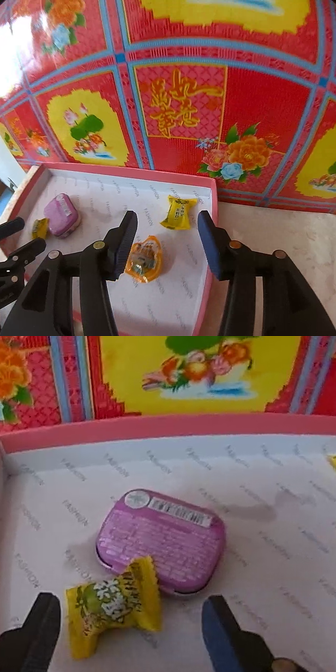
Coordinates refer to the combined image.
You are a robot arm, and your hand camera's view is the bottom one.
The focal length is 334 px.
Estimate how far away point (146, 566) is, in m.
0.142
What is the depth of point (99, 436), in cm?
19.4
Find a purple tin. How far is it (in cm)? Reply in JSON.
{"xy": [162, 541], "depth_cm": 15.1}
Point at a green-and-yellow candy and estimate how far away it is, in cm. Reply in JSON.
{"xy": [113, 607], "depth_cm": 13.0}
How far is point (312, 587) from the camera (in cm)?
15.3
